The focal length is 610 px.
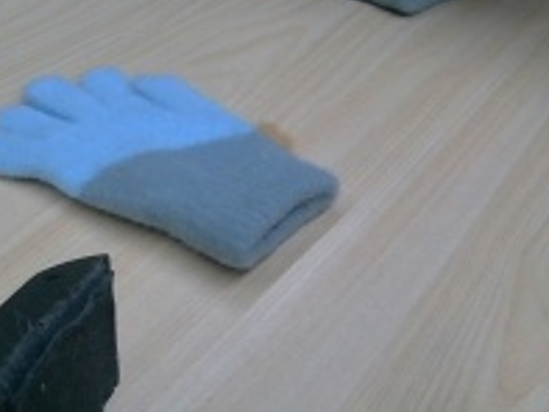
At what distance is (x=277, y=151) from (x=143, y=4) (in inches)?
6.20

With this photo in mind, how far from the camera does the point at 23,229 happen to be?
206 millimetres

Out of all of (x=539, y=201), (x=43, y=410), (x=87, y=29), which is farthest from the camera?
(x=87, y=29)

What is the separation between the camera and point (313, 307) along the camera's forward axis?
7.36 inches

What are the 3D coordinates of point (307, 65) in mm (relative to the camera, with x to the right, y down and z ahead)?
(16, -67, 293)

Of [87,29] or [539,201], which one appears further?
[87,29]

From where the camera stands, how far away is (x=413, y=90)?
0.283 m

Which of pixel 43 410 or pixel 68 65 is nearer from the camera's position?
pixel 43 410

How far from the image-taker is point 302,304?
18.8cm

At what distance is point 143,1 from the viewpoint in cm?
33.4

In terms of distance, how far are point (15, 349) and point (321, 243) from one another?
147 mm

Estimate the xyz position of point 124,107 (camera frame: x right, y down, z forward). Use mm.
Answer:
(-60, -39, 245)

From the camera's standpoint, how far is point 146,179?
206 millimetres

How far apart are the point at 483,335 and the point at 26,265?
0.480ft

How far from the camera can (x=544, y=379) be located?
171 millimetres

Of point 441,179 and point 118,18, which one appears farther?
point 118,18

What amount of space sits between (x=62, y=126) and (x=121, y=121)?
23 millimetres

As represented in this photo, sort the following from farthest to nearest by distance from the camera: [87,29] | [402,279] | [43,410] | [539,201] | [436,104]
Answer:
[87,29] → [436,104] → [539,201] → [402,279] → [43,410]

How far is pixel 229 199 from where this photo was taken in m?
0.196

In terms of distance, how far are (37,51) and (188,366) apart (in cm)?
19.0

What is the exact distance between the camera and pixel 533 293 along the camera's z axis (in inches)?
7.68

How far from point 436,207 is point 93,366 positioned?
0.166 meters

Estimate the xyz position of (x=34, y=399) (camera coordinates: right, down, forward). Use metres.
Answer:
(-0.028, 0.022, 0.068)
